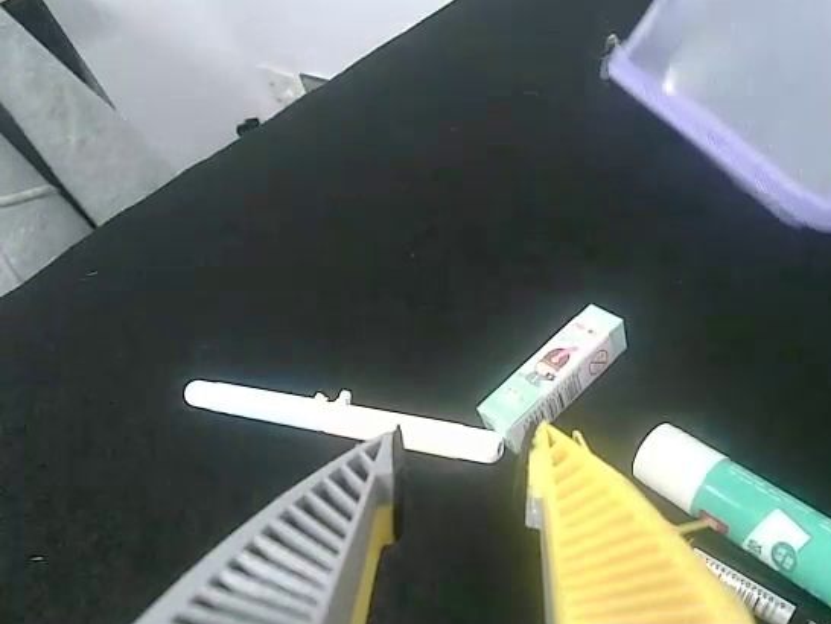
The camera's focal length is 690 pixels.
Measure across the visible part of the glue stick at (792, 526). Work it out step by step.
Actual span ≈ 2.0 cm
Edge pixels: (769, 565), (806, 504)
Apparent span = √((806 - 769)² + (565 - 504)²) = 71 px
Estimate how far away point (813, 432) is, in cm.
22.2
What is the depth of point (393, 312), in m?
0.322
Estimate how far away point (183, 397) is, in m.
0.323
